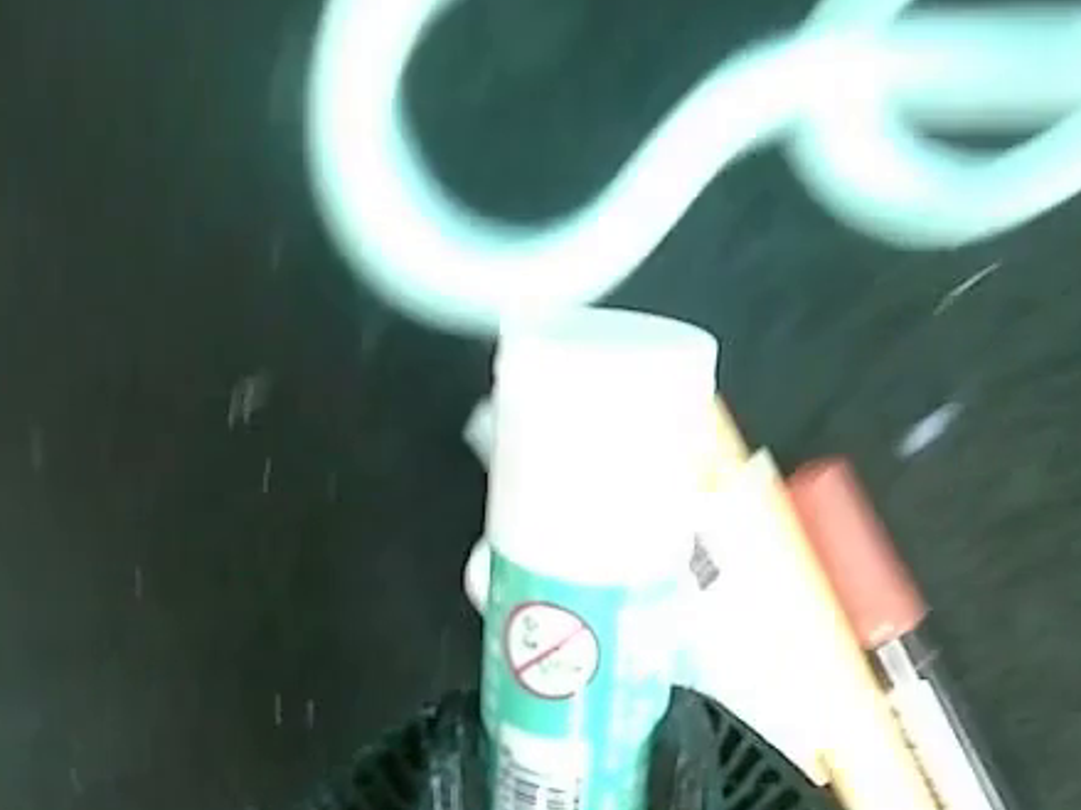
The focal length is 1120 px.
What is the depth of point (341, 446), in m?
0.17
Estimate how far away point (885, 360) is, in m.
0.17
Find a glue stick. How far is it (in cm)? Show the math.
Location: (589, 528)
Opposite edges: (483, 682), (667, 692)
Size in the image = sqrt((667 - 483)**2 + (692 - 682)**2) = 184 px
Physical size ~ 2.1 cm
Depth = focal length * physical size / size in the image = 1120 * 2.1 / 184 = 12.8 cm
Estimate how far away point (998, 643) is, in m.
0.18
